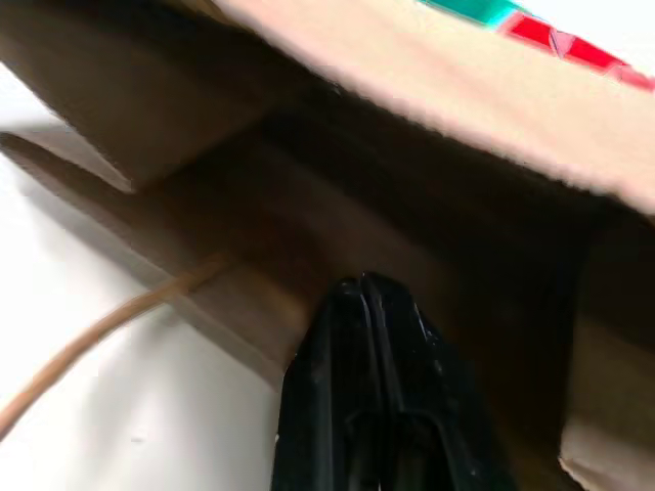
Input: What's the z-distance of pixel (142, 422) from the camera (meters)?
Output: 0.089 meters
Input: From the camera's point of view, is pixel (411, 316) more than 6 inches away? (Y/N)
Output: N
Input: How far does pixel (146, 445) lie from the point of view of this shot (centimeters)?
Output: 8.6 centimeters
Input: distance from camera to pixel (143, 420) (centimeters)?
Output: 8.9 centimeters
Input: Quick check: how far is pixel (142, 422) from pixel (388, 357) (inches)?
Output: 2.4 inches
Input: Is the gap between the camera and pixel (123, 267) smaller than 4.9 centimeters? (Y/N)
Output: N
